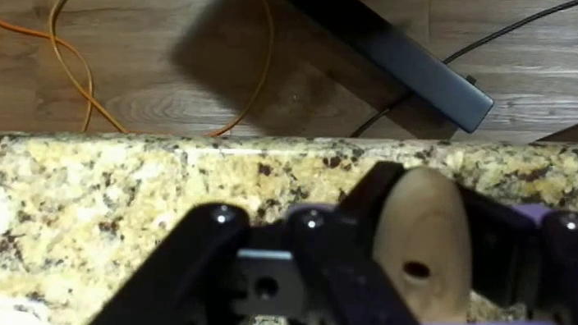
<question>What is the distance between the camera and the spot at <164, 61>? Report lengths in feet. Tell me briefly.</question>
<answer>4.0 ft.</answer>
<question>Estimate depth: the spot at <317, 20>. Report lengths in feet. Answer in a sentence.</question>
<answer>That's 3.7 ft.</answer>
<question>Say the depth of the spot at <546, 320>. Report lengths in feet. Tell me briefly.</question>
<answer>Somewhere near 0.3 ft.</answer>
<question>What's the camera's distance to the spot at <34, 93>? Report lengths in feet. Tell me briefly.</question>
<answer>Maybe 4.0 ft.</answer>
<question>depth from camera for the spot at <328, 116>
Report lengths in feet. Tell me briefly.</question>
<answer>3.9 ft from the camera.</answer>
